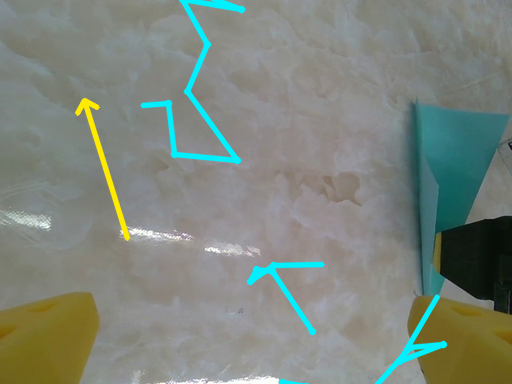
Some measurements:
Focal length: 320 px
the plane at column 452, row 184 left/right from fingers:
right: 19.5 centimeters
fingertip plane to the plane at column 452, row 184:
21.2 centimeters
